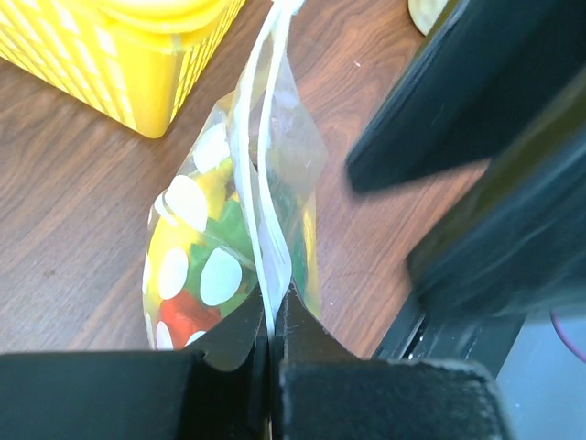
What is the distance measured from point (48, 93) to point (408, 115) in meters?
0.319

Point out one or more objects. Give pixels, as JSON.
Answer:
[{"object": "zipper", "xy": [263, 174]}]

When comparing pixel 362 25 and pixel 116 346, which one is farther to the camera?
pixel 362 25

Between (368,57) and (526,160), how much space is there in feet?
1.309

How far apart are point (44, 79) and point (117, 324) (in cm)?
20.0

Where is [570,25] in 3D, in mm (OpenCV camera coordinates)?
(60, -44, 78)

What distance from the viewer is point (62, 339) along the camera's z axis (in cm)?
27.7

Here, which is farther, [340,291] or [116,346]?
[340,291]

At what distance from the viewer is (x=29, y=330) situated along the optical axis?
27.1 centimetres

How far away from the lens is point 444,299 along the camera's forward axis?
53mm

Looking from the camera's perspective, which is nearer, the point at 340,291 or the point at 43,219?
the point at 43,219

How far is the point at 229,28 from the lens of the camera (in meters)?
0.346

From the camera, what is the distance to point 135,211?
11.96 inches

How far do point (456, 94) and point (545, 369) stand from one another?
49.5 centimetres

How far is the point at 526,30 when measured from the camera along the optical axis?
7.7 cm

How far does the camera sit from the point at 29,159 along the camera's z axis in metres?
0.281

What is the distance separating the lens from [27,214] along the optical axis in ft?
0.908

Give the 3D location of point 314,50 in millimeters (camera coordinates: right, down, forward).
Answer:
(17, -182, 377)
